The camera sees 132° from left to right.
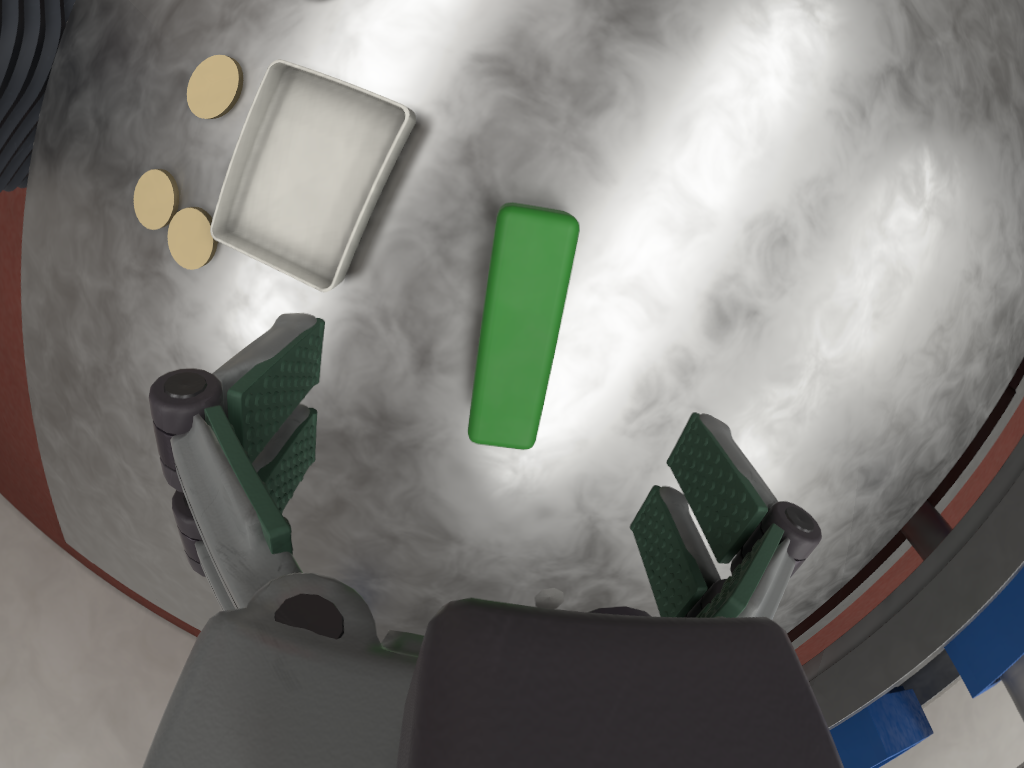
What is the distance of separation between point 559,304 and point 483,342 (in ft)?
0.210

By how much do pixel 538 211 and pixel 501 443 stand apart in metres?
0.190

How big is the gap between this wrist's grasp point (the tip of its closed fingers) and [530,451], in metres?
0.309

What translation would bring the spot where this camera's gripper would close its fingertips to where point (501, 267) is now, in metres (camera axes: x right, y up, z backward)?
(-0.003, 0.099, -0.172)

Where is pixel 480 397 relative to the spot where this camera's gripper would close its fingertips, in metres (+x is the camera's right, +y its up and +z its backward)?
(-0.020, 0.006, -0.220)

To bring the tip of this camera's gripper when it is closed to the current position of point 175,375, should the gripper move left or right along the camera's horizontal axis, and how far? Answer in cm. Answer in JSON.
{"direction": "left", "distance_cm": 6.2}

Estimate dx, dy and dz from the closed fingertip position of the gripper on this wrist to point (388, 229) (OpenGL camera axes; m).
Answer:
(-0.096, 0.143, -0.205)

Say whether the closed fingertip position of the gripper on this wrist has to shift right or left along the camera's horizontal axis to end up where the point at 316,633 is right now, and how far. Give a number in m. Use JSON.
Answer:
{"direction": "left", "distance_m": 0.017}

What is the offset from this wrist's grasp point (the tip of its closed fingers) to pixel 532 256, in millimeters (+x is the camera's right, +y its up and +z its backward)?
(19, 106, -168)

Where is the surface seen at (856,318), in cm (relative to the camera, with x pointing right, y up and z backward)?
(36.5, 6.9, -37.1)

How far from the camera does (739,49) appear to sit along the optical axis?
263 mm

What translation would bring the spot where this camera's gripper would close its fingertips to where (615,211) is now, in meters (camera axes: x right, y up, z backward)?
(0.088, 0.155, -0.199)

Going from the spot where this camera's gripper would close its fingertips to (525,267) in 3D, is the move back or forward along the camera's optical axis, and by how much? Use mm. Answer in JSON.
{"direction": "forward", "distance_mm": 172}

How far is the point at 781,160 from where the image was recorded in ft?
1.004

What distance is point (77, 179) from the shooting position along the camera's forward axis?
0.286 meters

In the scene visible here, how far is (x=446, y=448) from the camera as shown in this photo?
17.21 inches

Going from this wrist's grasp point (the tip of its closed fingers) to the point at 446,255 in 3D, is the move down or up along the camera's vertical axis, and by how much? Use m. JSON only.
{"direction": "up", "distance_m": 0.121}

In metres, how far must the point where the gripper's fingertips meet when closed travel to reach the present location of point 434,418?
0.295

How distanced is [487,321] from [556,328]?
0.052 metres

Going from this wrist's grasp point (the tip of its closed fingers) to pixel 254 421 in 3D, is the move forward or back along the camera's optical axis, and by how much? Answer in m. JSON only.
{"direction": "back", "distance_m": 0.051}
